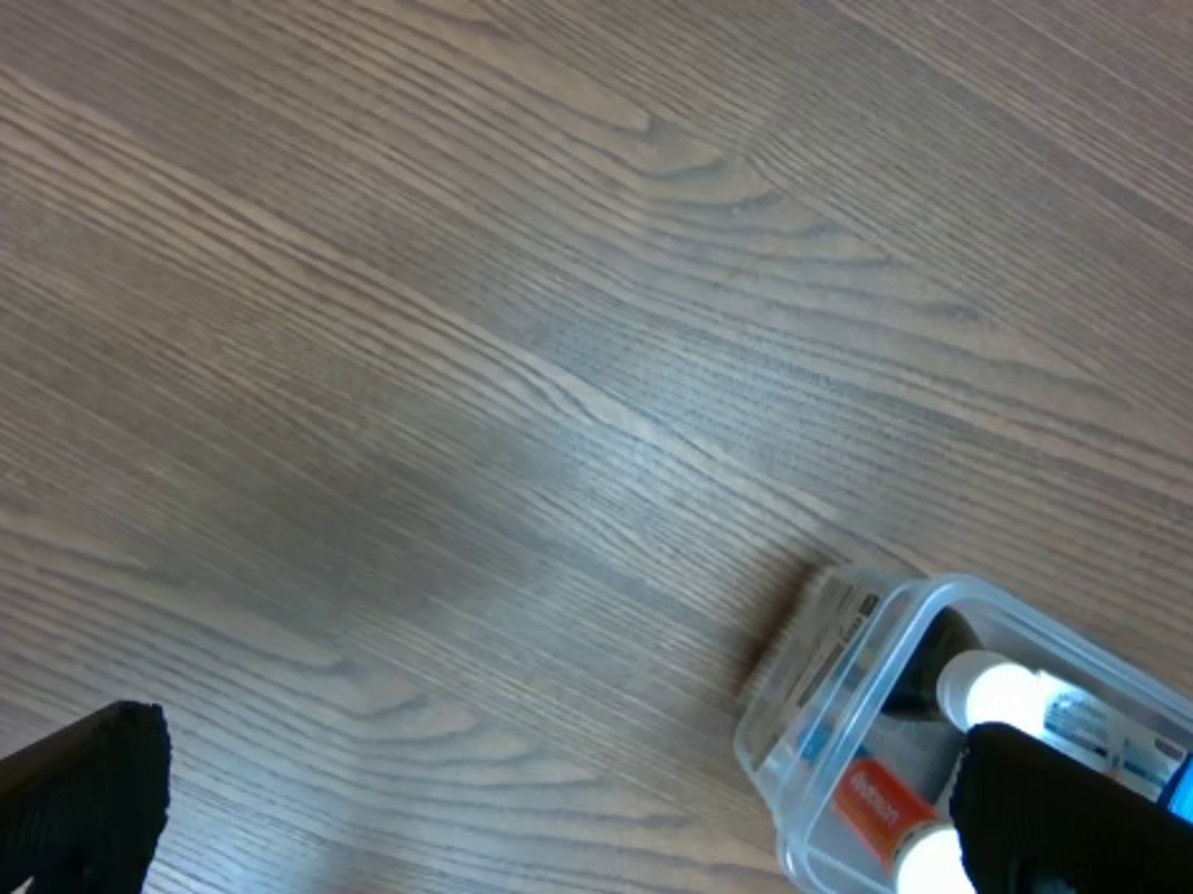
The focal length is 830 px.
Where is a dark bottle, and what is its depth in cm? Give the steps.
Pixel: (948, 638)
Opposite edges: (910, 717), (962, 618)
Span in the image = √((962 − 910)² + (717 − 618)²) = 112 px
Actual span ≈ 4.4 cm
Distance = focal length × actual span / span in the image = 830 × 4.4 / 112 = 32.6 cm
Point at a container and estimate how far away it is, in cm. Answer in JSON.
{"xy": [823, 676], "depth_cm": 34.1}
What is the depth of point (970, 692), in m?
0.28
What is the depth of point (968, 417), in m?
0.40
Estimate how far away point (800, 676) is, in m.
0.37
